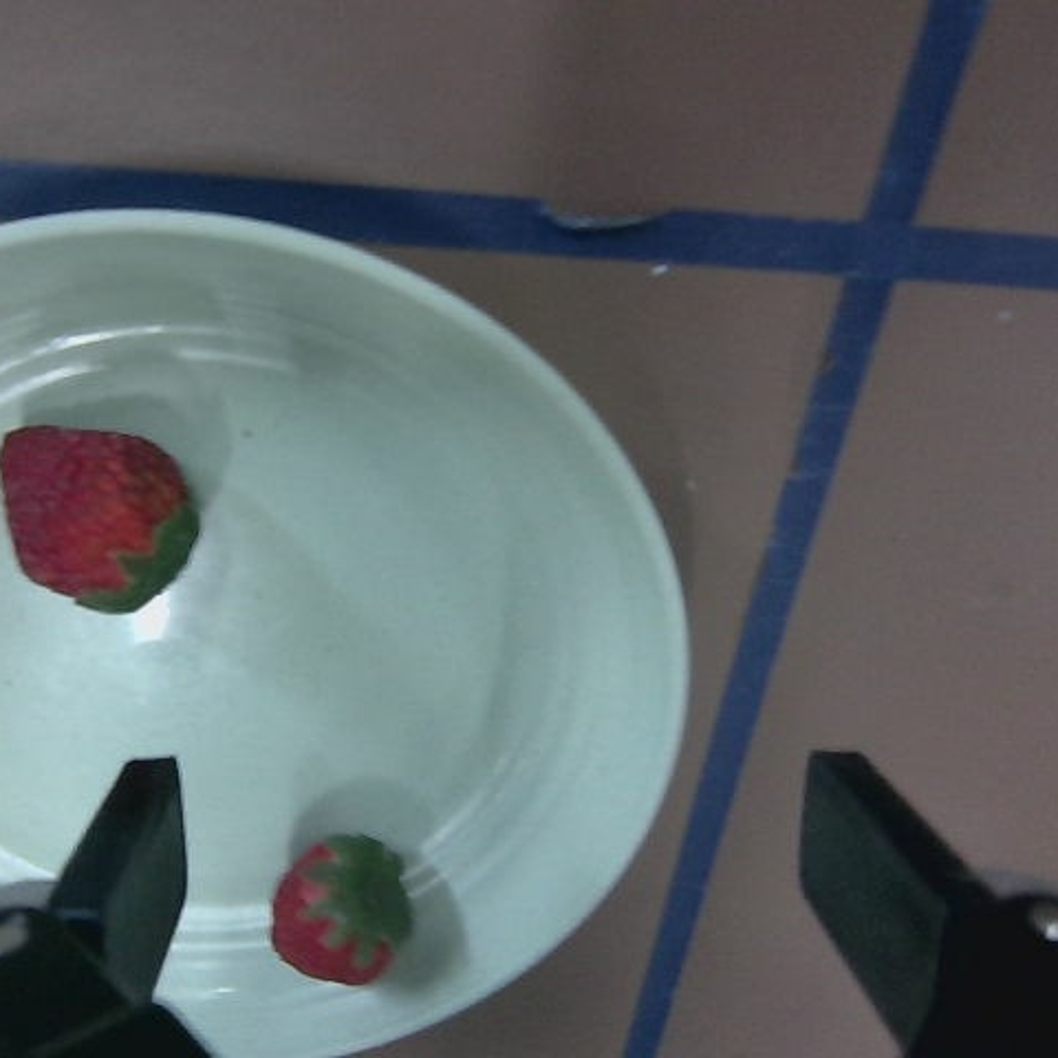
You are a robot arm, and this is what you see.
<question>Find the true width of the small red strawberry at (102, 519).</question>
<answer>My estimate is 3.3cm.</answer>
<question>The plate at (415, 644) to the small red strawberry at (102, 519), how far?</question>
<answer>About 7.1cm apart.</answer>
